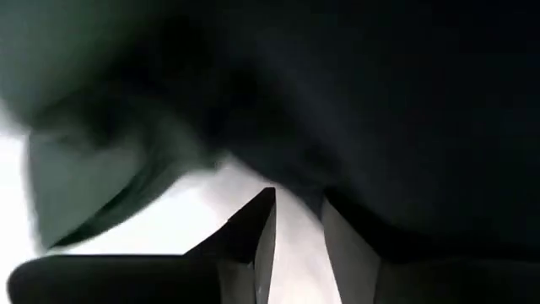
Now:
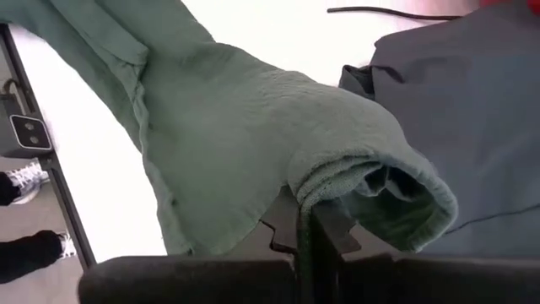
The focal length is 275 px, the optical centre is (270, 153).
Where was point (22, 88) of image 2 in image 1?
out of view
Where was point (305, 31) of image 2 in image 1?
out of view
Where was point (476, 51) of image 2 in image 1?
out of view
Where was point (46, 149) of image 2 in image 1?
out of view
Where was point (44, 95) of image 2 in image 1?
out of view
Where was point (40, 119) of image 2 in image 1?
out of view
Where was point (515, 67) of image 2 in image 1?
out of view
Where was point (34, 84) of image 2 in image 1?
out of view
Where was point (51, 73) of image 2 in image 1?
out of view
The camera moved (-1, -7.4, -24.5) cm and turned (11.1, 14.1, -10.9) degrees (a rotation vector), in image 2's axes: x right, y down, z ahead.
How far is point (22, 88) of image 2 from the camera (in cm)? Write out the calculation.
In image 1: out of view, so can't triangulate
Depth by eye ~ 36.2 cm
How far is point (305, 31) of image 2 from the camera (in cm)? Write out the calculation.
In image 1: out of view, so can't triangulate
Depth by eye ~ 39.1 cm
